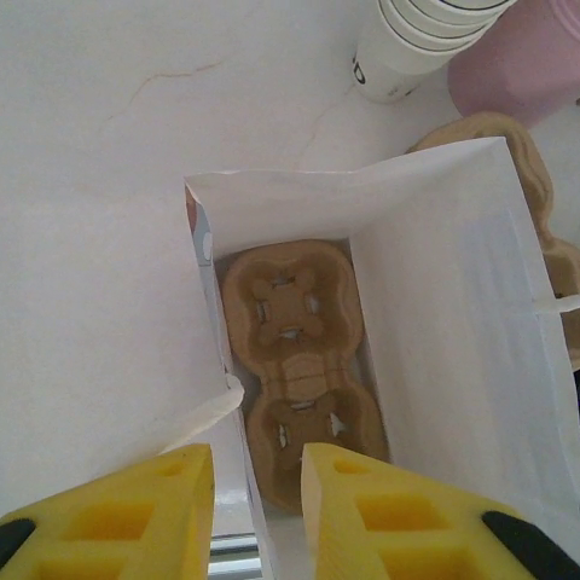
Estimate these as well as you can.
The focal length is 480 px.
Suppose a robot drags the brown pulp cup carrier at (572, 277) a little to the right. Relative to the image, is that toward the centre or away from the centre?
away from the centre

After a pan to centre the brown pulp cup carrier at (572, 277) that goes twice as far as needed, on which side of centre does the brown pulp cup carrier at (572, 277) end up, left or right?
left

